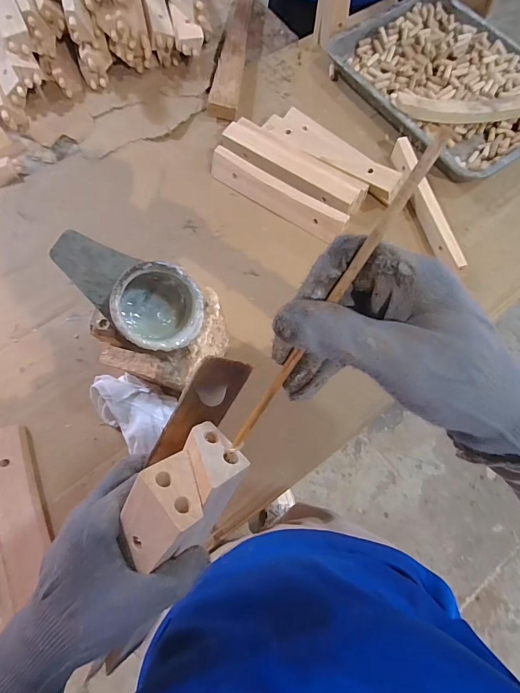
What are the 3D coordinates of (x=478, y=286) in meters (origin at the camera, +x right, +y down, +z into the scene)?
(0.336, -0.093, 0.547)

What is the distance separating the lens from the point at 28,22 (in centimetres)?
59.9

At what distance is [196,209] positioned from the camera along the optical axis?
0.605 meters

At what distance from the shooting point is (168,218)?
60.1cm

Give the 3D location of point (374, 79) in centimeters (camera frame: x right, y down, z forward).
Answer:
(21.6, -50.0, 67.3)

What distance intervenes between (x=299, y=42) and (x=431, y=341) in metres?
0.843

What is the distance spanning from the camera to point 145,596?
0.205 metres

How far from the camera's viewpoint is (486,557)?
1109 millimetres

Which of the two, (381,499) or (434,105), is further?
(381,499)

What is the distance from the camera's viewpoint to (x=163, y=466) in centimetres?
21.1

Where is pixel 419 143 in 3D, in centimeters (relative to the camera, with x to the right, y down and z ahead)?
(26.9, -34.2, 60.3)

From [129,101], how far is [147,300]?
50.3 centimetres

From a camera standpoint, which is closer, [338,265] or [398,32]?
[338,265]

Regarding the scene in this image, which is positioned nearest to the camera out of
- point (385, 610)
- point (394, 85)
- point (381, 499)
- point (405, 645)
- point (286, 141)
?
point (405, 645)

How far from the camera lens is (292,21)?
0.875m

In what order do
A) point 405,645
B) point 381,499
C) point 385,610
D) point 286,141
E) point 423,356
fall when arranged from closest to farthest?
point 423,356, point 405,645, point 385,610, point 286,141, point 381,499

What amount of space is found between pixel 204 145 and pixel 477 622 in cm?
149.8

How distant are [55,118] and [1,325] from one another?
0.393 m

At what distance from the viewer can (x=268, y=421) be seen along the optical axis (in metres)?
0.498

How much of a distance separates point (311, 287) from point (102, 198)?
0.568m

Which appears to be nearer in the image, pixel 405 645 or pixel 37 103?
pixel 405 645

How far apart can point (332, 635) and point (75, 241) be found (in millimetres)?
389

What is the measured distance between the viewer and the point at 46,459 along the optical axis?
485 mm
